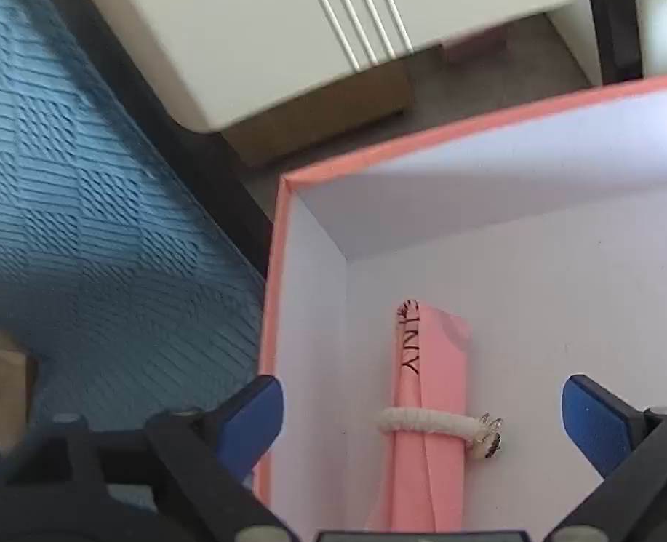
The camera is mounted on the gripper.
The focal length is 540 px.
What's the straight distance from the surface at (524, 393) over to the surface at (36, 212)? about 0.422 metres
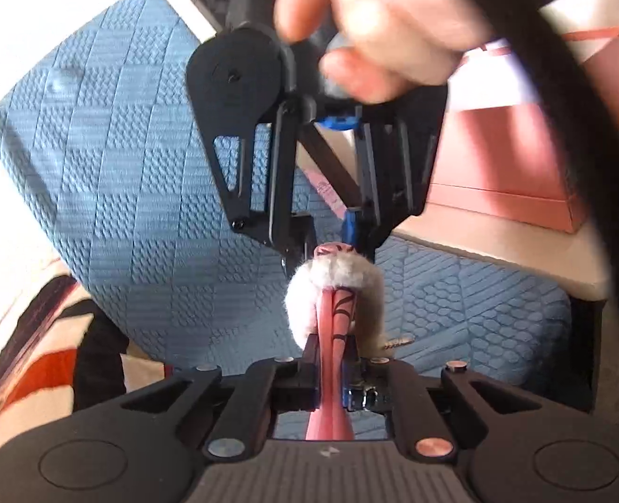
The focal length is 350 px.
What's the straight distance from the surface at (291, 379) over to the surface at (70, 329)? about 0.501 metres
